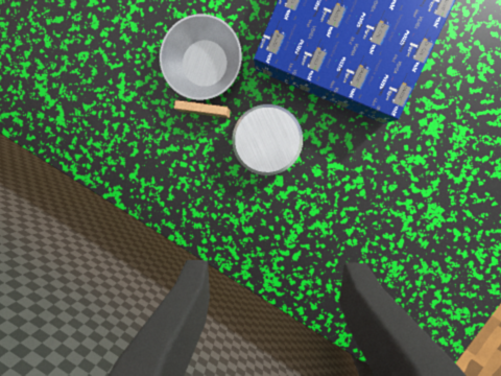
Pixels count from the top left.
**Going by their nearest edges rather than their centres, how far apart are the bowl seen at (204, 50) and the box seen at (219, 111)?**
5 millimeters

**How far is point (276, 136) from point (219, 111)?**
75 millimeters

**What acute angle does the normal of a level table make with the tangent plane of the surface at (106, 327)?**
0°

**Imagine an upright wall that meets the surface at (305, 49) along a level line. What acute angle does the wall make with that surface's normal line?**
0°

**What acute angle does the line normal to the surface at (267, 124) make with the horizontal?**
90°

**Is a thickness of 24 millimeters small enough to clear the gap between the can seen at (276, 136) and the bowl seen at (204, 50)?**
yes

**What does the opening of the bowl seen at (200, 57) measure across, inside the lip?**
96 millimeters

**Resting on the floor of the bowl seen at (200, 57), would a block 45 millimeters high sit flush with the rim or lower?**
no

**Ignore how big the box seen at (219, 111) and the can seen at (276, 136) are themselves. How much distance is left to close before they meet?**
16 millimeters

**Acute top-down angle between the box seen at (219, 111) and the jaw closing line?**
7°

